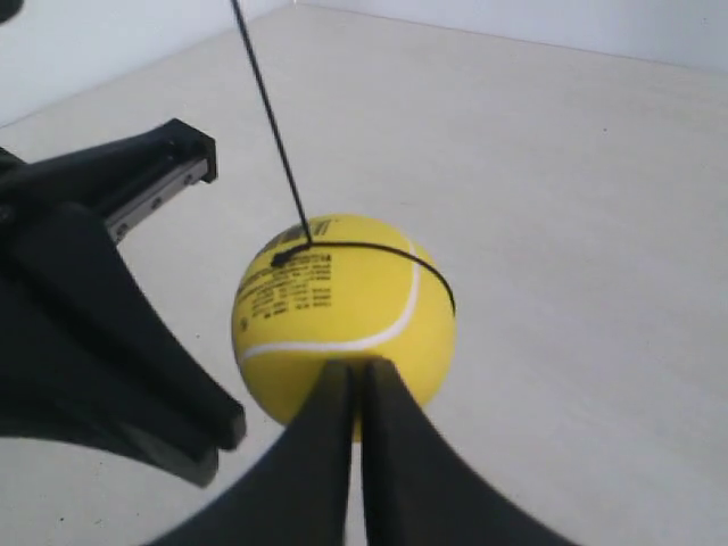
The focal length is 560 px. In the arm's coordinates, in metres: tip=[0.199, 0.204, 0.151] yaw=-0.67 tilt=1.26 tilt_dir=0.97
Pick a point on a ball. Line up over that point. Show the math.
Ball: at (353, 304)
Spot straight below the gripper: (359, 399)
Gap right in the image: about 0.003 m
Gap up in the image: about 0.009 m
Image right, in the arm's axes = (cos(yaw), sin(yaw)) = (cos(-0.67), sin(-0.67)) = (0.784, -0.621)
Image up, in the arm's axes = (-sin(yaw), cos(yaw)) = (0.621, 0.784)
Move = gap right * image right + gap up * image up = 0.003 * (0.784, -0.621) + 0.009 * (0.621, 0.784) = (0.008, 0.005) m
Target = tip + move = (0.199, 0.204) + (0.008, 0.005) = (0.207, 0.209) m
Distance to move = sqrt(0.008^2 + 0.005^2) = 0.009 m
Lined up already (within 0.02 m)? 0.009 < 0.02, so yes
